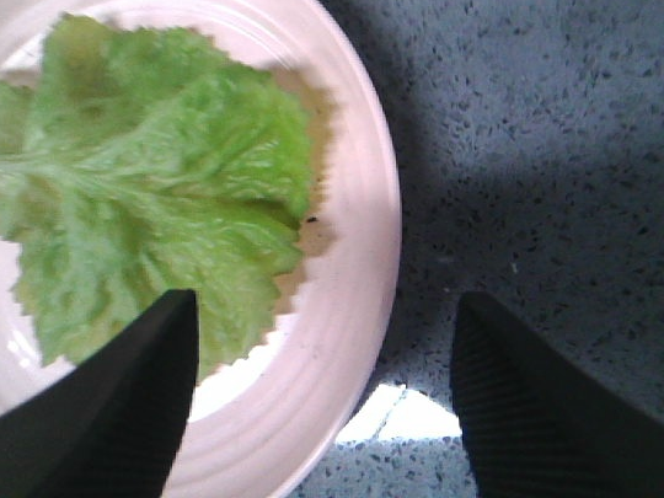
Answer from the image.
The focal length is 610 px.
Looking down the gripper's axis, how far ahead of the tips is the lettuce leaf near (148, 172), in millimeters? Close to 85 mm.
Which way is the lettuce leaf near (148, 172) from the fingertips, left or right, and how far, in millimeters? Probably 58 mm left.
